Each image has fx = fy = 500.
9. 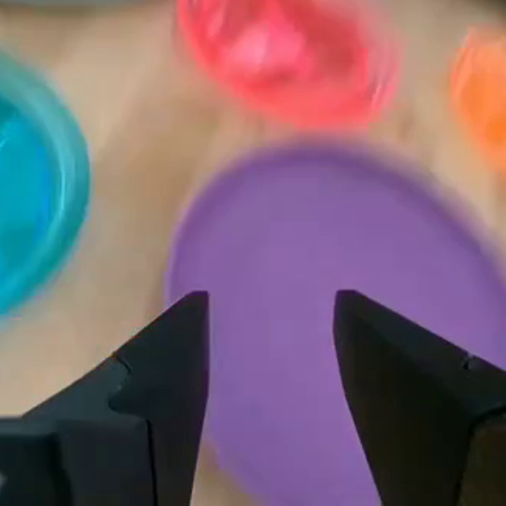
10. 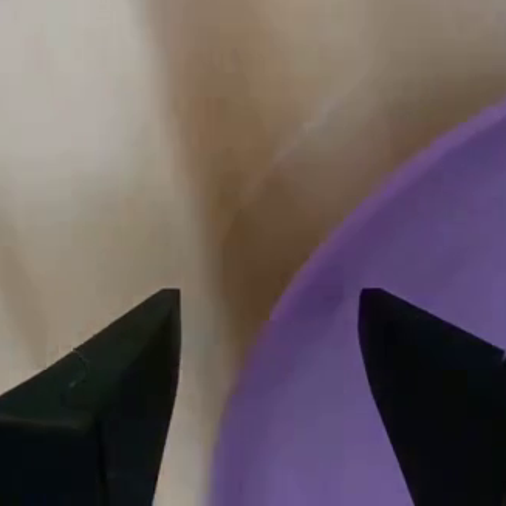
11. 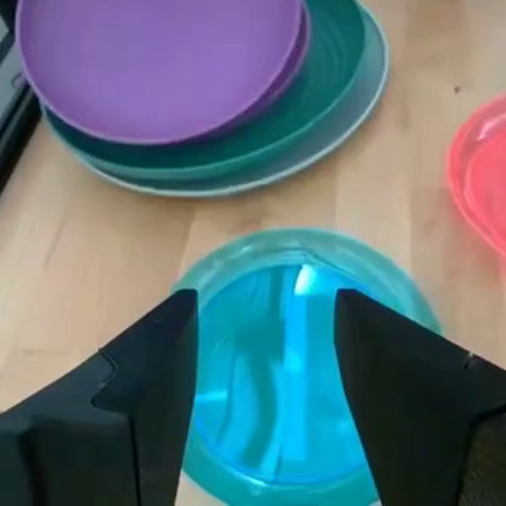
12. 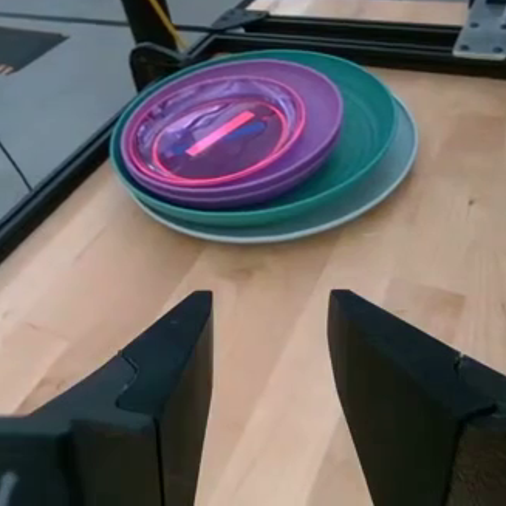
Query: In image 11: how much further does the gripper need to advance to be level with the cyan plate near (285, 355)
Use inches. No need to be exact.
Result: 6 in
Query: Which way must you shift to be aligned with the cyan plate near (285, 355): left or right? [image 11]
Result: right
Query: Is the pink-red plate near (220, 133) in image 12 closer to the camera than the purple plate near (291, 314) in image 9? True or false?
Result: false
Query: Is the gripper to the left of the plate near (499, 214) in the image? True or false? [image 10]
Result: true
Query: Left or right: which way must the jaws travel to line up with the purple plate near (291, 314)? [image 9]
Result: right
